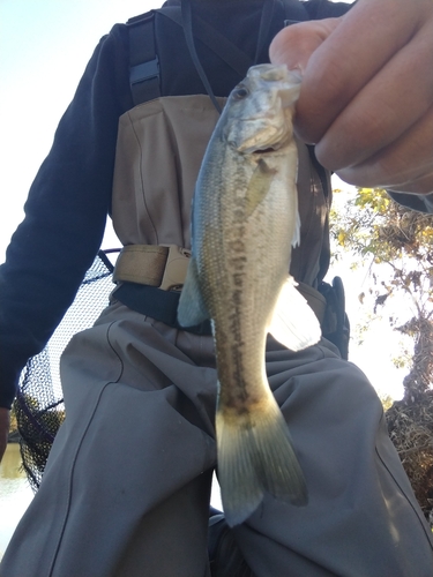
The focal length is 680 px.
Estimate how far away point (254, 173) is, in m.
0.726
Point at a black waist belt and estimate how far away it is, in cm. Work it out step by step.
Pixel: (156, 305)
Edge pixels: (118, 286), (211, 332)
Size in pixels = √((211 − 118)² + (332 − 286)²) = 104 px
True size ≈ 13.7 cm
Depth = focal length × true size / size in pixels = 680 × 13.7 / 104 = 89.6 cm
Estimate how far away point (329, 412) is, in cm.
80.8
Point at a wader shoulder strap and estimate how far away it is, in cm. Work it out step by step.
Pixel: (143, 59)
Edge pixels: (142, 14), (144, 102)
Size in pixels = √((144 − 142)² + (102 − 14)²) = 88 px
True size ≈ 13.0 cm
Depth = focal length × true size / size in pixels = 680 × 13.0 / 88 = 100.5 cm
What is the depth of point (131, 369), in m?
0.845
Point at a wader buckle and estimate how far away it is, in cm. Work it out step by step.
Pixel: (174, 268)
Edge pixels: (170, 290), (179, 247)
Size in pixels = √((179 − 170)² + (290 − 247)²) = 44 px
True size ≈ 5.8 cm
Depth = focal length × true size / size in pixels = 680 × 5.8 / 44 = 89.6 cm
